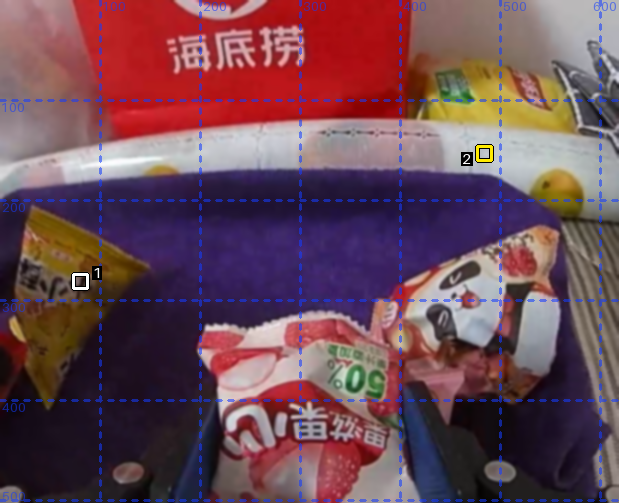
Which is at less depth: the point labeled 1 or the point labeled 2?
point labeled 1
